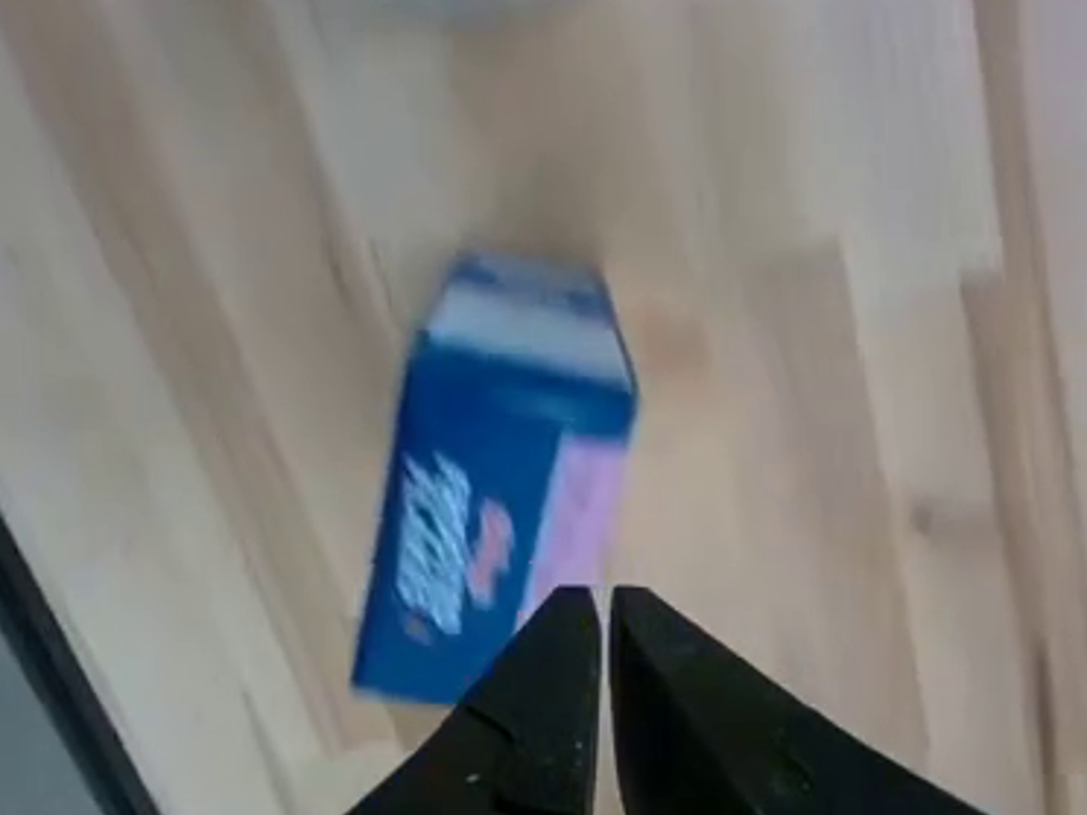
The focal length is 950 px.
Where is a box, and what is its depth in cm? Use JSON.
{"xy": [518, 407], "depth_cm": 16.2}
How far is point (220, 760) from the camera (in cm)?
34.4
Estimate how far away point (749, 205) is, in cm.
26.7
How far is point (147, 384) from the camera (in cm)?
29.2
